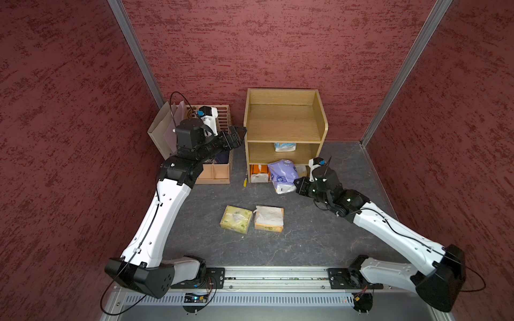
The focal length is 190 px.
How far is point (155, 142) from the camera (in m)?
0.88
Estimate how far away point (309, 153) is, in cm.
95.6
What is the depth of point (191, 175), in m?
0.47
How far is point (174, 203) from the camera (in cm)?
43.9
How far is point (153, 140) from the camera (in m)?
0.87
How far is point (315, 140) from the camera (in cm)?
79.3
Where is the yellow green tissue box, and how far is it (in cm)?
(232, 217), 85.6 cm
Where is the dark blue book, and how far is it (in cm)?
(224, 159), 104.1 cm
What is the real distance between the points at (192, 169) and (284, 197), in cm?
61.4
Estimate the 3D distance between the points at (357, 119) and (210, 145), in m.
0.94
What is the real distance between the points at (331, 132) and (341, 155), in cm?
15.7
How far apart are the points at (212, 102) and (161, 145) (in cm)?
35.1
